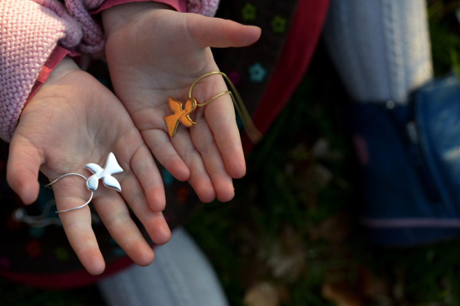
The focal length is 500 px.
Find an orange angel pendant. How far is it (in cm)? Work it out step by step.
Location: (180, 114)
Opposite edges: (168, 132), (191, 97)
Size in pixels = √((191 - 168)² + (132 - 97)²) = 42 px
Physical size ≈ 2.4 cm
Depth = focal length · physical size / size in pixels = 500 · 2.4 / 42 = 28.6 cm
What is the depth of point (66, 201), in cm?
27.2
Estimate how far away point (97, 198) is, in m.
0.284
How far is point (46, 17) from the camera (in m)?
0.291
